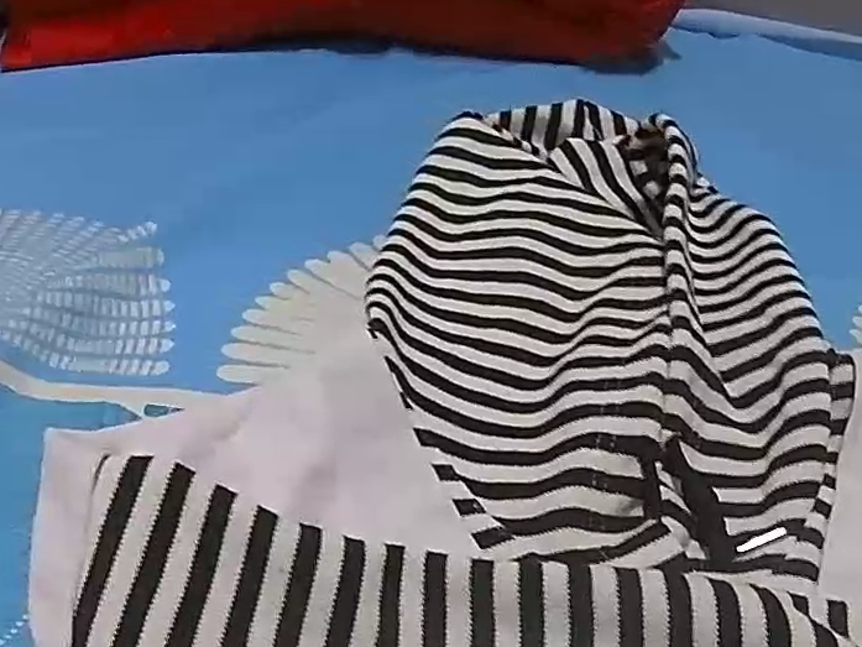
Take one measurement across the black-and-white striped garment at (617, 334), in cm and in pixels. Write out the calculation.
Physical size ≈ 21.9 cm
Edge pixels: (366, 307), (851, 360)
Apparent size = √((851 − 366)² + (360 − 307)²) = 488 px
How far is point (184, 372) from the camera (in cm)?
38.7
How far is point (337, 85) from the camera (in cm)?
63.2
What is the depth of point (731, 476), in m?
0.359
